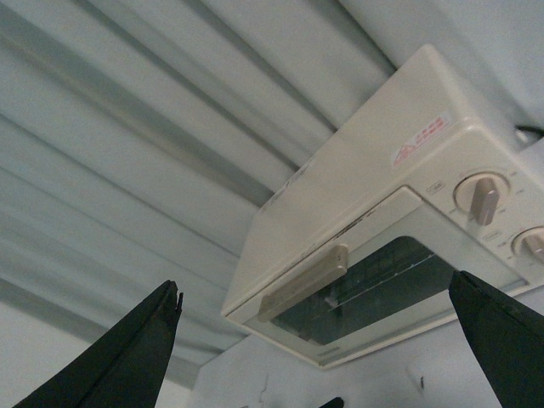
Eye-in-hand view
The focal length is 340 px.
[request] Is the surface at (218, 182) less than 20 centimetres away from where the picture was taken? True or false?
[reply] False
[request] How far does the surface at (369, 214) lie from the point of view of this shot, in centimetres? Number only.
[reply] 27.9
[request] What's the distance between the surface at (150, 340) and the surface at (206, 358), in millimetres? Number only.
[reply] 922
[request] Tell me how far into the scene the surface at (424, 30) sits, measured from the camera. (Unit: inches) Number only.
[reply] 14.2
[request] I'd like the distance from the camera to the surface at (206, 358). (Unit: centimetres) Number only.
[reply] 91.1
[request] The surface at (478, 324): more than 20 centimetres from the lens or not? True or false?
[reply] False
